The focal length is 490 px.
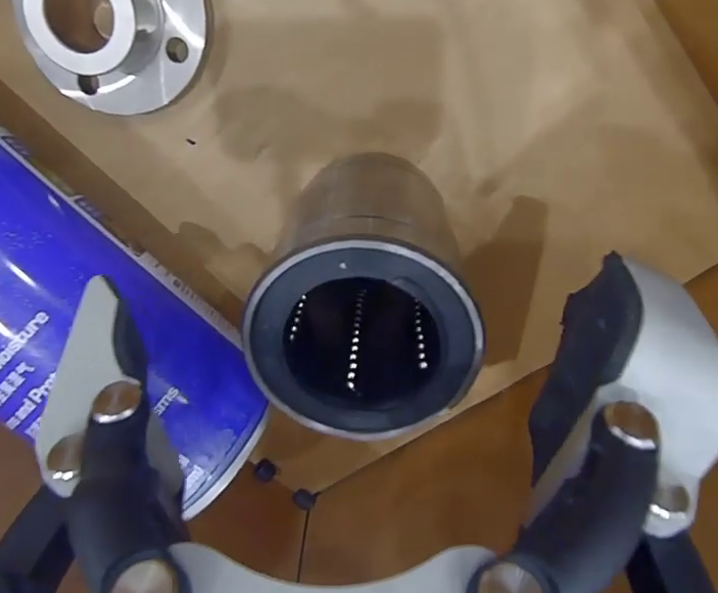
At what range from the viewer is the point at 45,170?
13.6 centimetres

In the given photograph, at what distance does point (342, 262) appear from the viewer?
9.3 centimetres

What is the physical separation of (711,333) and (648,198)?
0.08 metres

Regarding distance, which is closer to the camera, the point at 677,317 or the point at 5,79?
the point at 677,317

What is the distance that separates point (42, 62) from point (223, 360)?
0.10 m

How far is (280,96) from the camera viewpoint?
14.3 centimetres

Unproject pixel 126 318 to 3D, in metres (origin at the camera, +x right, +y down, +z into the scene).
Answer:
(-0.047, 0.005, 0.097)

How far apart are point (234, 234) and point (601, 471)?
13.2 cm

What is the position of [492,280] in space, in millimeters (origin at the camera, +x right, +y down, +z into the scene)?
(46, -5, 170)

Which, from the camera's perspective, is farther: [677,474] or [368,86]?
[368,86]

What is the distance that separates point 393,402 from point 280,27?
0.11 meters

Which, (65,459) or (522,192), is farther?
(522,192)

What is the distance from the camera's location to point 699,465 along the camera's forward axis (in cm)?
7.7

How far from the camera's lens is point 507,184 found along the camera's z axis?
153 millimetres

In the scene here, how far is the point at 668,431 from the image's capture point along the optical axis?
0.08 m

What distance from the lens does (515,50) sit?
0.437 feet

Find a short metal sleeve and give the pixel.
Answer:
[364, 324]

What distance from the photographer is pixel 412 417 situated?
11.3 centimetres
